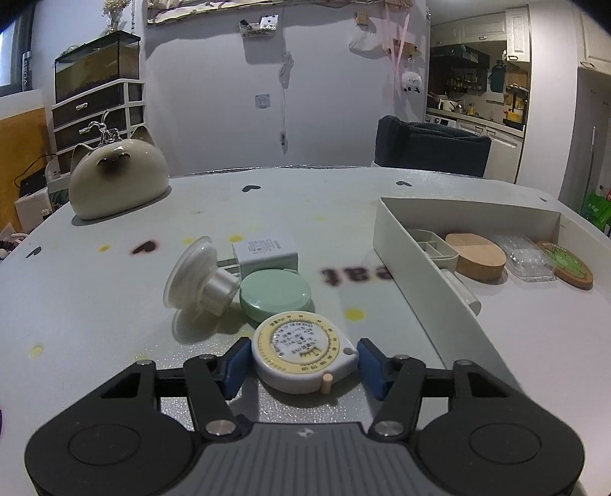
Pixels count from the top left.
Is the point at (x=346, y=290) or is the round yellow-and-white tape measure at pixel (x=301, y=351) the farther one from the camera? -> point at (x=346, y=290)
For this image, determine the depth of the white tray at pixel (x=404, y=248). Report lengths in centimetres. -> 19.5
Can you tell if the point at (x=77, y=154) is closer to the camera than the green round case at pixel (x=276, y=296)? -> nope
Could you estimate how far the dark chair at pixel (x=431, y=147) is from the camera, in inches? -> 25.4
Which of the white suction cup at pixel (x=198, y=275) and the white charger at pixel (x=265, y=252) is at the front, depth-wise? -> white suction cup
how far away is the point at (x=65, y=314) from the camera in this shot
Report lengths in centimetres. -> 18.1
